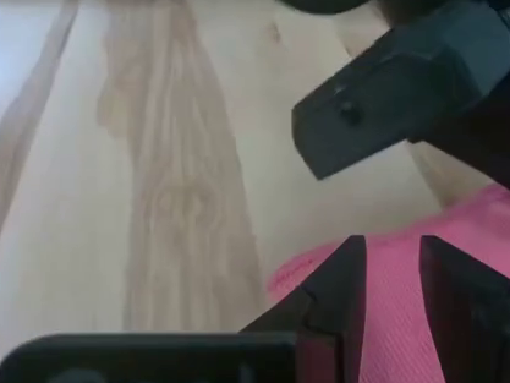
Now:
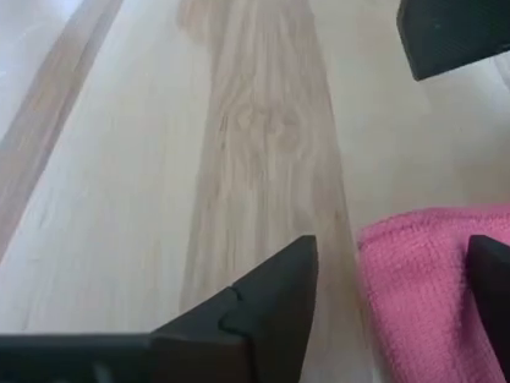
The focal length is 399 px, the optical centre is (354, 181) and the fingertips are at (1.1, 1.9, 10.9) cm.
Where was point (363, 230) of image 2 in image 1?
[273, 274]
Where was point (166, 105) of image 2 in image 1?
[95, 200]
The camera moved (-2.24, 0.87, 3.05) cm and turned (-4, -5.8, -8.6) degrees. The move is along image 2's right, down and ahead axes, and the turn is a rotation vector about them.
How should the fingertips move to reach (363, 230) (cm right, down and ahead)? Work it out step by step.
Match in image 1: (273, 274)
Lens distortion: small
Without the rotation = (273, 274) rotated by (4, 5.8, 8.6) degrees = (304, 234)
Disparity in x = 304 - 363 = -59 px
Pixels from centre = 304 - 354 = -50 px
Depth = (focal length * move right - pixels from centre * move ahead) / disparity = (399 * (-2.24) - (-50) * 3.05) / (-59) = (-893.76 - (-152.5)) / (-59) = -741.26 / (-59) = 12.6 cm
Right of the camera = (x - centre x) * depth / focal length = (363 - 354) * 12.6 / 399 = 0.3 cm
Down from the camera = (y - centre y) * depth / focal length = (230 - 181) * 12.6 / 399 = 1.5 cm
From the fingertips = (right, down, depth) - fingertips = (0.3, 1.5, 12.6) - (1.1, 1.9, 10.9) = (-0.8, -0.4, 1.7) cm
If I closed now, would that point be between the fingertips? no
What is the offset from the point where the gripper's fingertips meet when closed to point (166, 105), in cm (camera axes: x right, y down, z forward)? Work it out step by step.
Match in image 1: (95, 200)
Lens distortion: small
Without the rotation = (95, 200) rotated by (4, 5.8, 8.6) degrees = (150, 138)
Disparity in y = 138 - 105 = 33 px
Pixels from centre = 138 - 181 = -43 px
Depth = (focal length * move down - pixels from centre * move ahead) / disparity = (399 * 0.87 - (-43) * 3.05) / 33 = (347.13 - (-131.15)) / 33 = 478.28 / 33 = 14.5 cm
Right of the camera = (x - centre x) * depth / focal length = (166 - 354) * 14.5 / 399 = -6.8 cm
Down from the camera = (y - centre y) * depth / focal length = (105 - 181) * 14.5 / 399 = -2.8 cm
From the fingertips = (right, down, depth) - fingertips = (-6.8, -2.8, 14.5) - (1.1, 1.9, 10.9) = (-7.9, -4.7, 3.6) cm
If I closed now, would that point be between the fingertips? no
